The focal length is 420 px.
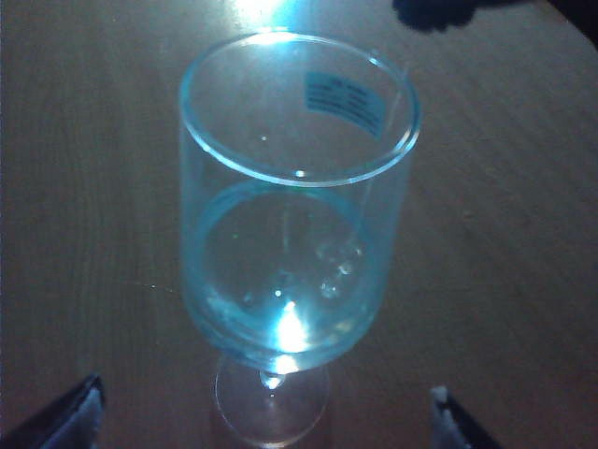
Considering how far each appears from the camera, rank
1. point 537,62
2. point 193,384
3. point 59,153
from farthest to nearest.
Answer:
point 537,62
point 59,153
point 193,384

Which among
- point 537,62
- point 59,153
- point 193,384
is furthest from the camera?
point 537,62

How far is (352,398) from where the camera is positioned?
27.5 centimetres

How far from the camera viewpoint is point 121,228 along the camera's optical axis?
0.340 m

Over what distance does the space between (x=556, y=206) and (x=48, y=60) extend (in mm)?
537

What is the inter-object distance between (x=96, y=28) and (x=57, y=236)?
0.301 meters

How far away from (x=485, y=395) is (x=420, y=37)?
440 millimetres

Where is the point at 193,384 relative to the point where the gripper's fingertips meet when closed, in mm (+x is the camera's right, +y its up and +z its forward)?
(-63, -64, 178)

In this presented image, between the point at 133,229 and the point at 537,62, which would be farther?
the point at 537,62

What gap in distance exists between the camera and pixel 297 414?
267mm

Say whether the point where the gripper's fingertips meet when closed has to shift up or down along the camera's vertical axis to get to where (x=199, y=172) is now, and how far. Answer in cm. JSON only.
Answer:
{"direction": "up", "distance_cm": 8.5}

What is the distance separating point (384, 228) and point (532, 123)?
0.761 ft

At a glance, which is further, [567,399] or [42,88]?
[42,88]

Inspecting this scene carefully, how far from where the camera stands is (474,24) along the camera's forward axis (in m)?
0.574

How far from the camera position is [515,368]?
29.6cm

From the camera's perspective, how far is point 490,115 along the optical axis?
0.461 metres

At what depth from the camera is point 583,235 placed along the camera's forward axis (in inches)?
14.62

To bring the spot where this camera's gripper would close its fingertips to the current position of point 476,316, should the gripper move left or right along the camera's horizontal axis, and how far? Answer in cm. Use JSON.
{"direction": "right", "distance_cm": 13.5}

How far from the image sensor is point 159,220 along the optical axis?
0.347 metres

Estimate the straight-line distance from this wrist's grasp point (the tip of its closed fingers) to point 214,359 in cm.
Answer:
20.2

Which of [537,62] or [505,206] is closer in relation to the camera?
[505,206]

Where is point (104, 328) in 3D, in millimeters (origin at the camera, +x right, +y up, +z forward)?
(-138, -70, 290)

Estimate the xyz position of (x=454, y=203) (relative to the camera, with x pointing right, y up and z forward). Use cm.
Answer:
(13.3, 2.0, 38.2)

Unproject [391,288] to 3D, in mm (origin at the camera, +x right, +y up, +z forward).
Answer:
(65, -48, 325)

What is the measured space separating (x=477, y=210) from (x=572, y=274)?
0.089m

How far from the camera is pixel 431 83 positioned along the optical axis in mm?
488

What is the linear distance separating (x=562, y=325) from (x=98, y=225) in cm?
36.5
